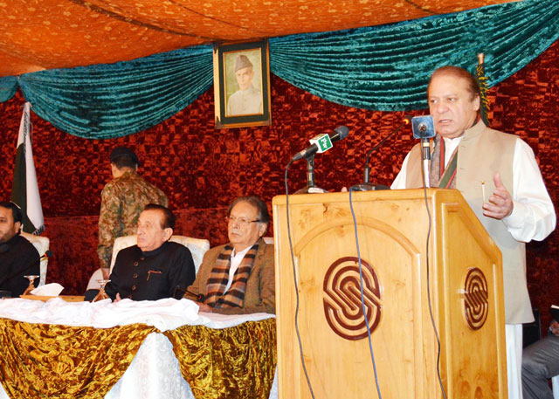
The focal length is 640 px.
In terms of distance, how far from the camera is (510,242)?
2363 millimetres

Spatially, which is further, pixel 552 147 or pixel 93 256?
pixel 93 256

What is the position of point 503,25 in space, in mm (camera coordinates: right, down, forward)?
(1620, -1257, 4660)

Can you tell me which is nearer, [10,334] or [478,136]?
[478,136]

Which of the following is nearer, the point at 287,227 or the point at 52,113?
the point at 287,227

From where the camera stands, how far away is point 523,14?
457 cm

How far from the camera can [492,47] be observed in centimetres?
469

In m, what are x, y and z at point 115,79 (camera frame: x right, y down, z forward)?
(-1.62, -1.19, 6.38)

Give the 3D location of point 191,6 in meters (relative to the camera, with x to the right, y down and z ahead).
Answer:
(-0.63, -1.38, 4.62)

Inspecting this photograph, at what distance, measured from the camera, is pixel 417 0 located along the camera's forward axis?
14.7ft

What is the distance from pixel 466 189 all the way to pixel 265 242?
5.28ft

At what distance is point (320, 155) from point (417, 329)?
3.90 m

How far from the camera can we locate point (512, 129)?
15.8ft

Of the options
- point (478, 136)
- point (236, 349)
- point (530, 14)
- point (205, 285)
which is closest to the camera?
point (478, 136)

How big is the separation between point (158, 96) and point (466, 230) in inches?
182

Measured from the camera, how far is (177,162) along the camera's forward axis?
630 centimetres

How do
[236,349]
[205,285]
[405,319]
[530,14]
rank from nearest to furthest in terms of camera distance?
[405,319]
[236,349]
[205,285]
[530,14]

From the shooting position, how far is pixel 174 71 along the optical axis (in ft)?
19.9

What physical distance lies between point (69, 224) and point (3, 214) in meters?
2.03

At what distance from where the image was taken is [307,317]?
202 cm

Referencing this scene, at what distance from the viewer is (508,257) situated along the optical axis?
2.35m

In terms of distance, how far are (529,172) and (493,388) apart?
782mm

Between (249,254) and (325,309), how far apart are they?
1.62m
